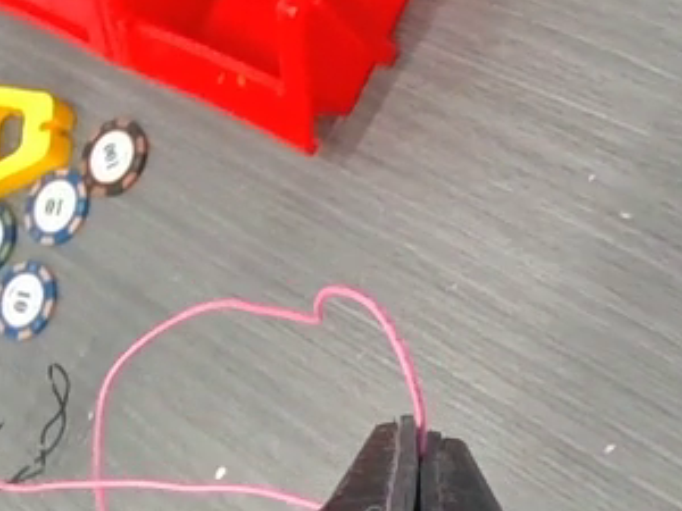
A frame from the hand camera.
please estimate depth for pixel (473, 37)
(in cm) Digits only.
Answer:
43.4
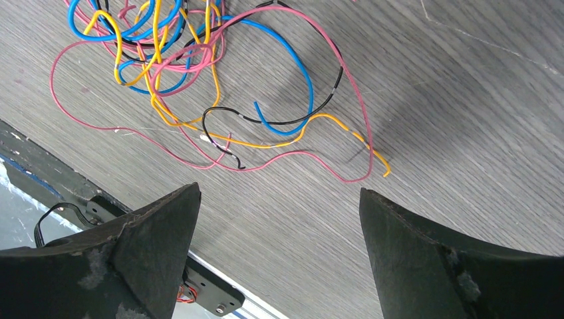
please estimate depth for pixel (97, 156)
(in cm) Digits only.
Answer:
26.0
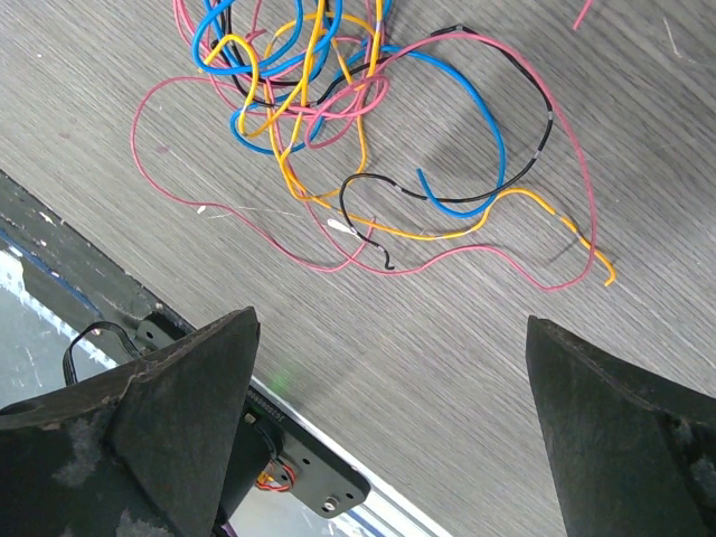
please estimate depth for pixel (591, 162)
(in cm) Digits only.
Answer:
16.8
